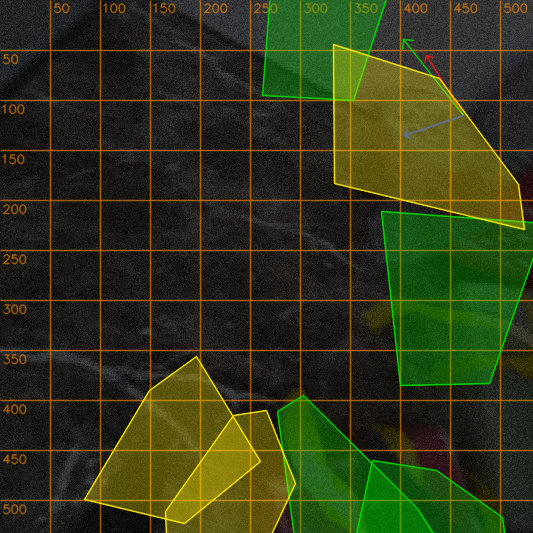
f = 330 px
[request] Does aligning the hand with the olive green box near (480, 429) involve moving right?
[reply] yes
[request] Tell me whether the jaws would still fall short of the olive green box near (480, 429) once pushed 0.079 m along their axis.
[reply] yes
